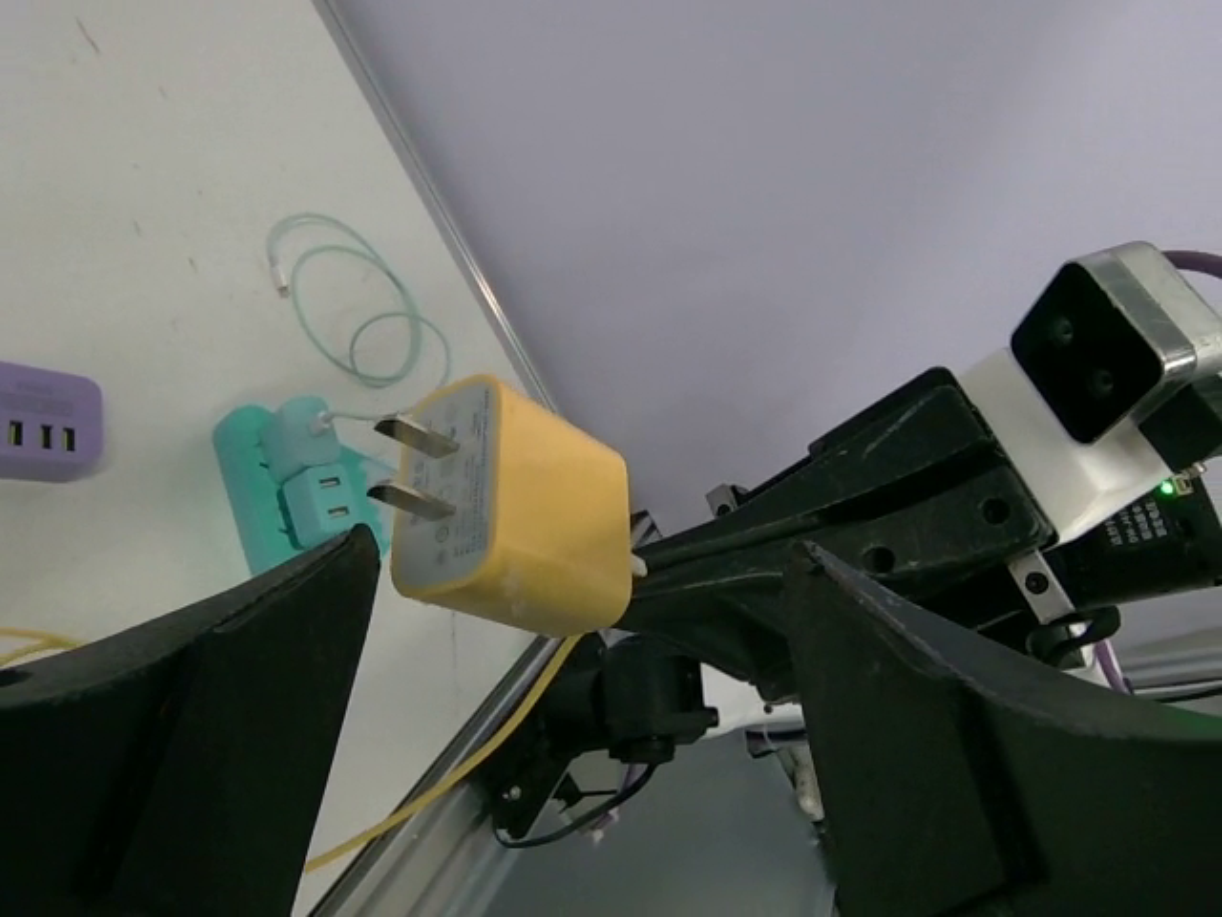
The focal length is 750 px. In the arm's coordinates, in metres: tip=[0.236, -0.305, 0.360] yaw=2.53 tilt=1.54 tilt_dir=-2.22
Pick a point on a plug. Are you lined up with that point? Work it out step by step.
Plug: pixel (510, 501)
Spot straight below the gripper: (578, 552)
Offset right in the image ≈ -0.025 m
Offset up in the image ≈ -0.003 m
Image right, in the arm's axes = (cos(yaw), sin(yaw)) = (cos(2.53), sin(2.53)) = (-0.819, 0.574)
Image up, in the arm's axes = (-sin(yaw), cos(yaw)) = (-0.574, -0.819)
Move = offset right × image right + offset up × image up = -0.025 × (-0.819, 0.574) + (-0.003) × (-0.574, -0.819) = (0.022, -0.012) m
Goal = tip + move = (0.236, -0.305) + (0.022, -0.012) = (0.258, -0.317) m
Distance to move = √(0.022² + (-0.012)²) = 0.025 m
Lined up (within 0.02 m)? 0.025 ≥ 0.02, so no
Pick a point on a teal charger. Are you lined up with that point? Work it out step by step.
Teal charger: pixel (294, 482)
Spot straight below the gripper: (578, 552)
Offset right in the image ≈ 0.067 m (as if seen from straight overhead; perspective puts the point's pixel left of the landing spot)
Offset up in the image ≈ 0.173 m
Image right, in the arm's axes = (cos(yaw), sin(yaw)) = (cos(2.53), sin(2.53)) = (-0.819, 0.574)
Image up, in the arm's axes = (-sin(yaw), cos(yaw)) = (-0.574, -0.819)
Move = offset right × image right + offset up × image up = 0.067 × (-0.819, 0.574) + 0.173 × (-0.574, -0.819) = (-0.154, -0.103) m
Goal = tip + move = (0.236, -0.305) + (-0.154, -0.103) = (0.082, -0.408) m
Distance to move = √((-0.154)² + (-0.103)²) = 0.185 m
Lined up (within 0.02 m)? 0.185 ≥ 0.02, so no
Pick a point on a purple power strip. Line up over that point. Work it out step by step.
Purple power strip: pixel (48, 409)
Spot straight below the gripper: (578, 552)
Offset right in the image ≈ -0.050 m
Offset up in the image ≈ 0.162 m
Image right, in the arm's axes = (cos(yaw), sin(yaw)) = (cos(2.53), sin(2.53)) = (-0.819, 0.574)
Image up, in the arm's axes = (-sin(yaw), cos(yaw)) = (-0.574, -0.819)
Move = offset right × image right + offset up × image up = -0.050 × (-0.819, 0.574) + 0.162 × (-0.574, -0.819) = (-0.052, -0.161) m
Goal = tip + move = (0.236, -0.305) + (-0.052, -0.161) = (0.184, -0.466) m
Distance to move = √((-0.052)² + (-0.161)²) = 0.169 m
Lined up before moving (within 0.02 m)? 0.169 ≥ 0.02, so no
